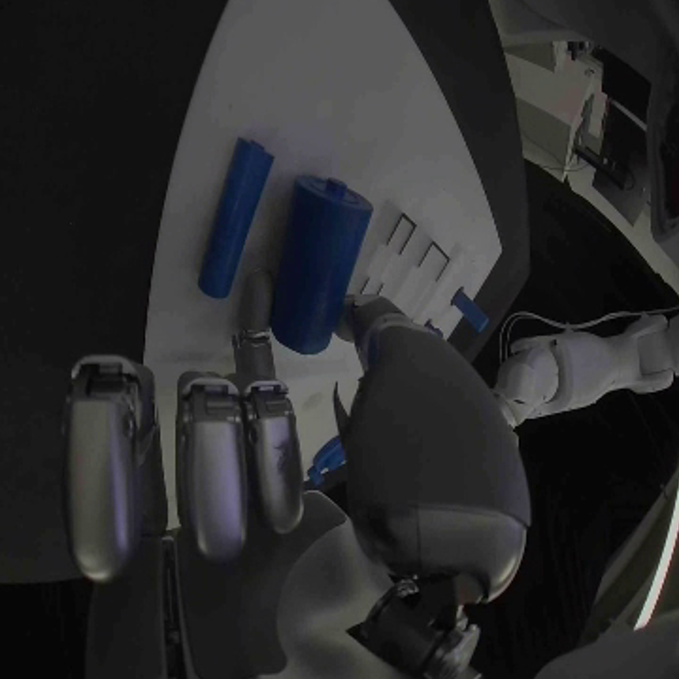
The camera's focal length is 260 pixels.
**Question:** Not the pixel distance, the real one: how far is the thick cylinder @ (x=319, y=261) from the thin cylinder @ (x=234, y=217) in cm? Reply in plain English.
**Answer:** In the real scene, the thick cylinder @ (x=319, y=261) and the thin cylinder @ (x=234, y=217) are separated by 3.5 cm, point to point.

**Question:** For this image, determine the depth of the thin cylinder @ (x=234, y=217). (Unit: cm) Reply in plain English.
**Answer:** Measured from the camera, the thin cylinder @ (x=234, y=217) is 8.0 cm away.

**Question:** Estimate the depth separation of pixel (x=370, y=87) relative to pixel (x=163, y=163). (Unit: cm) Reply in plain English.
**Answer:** The depth of pixel (x=370, y=87) minus the depth of pixel (x=163, y=163) comes out to 2.8 cm.

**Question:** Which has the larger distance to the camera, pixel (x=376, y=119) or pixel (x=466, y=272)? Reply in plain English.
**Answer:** Out of pixel (x=376, y=119) and pixel (x=466, y=272), the one further from the camera is pixel (x=466, y=272).

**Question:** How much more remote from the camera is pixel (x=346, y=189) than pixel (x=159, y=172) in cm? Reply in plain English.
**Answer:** The camera's distance to pixel (x=346, y=189) is greater than its distance to pixel (x=159, y=172) by 3.8 cm.

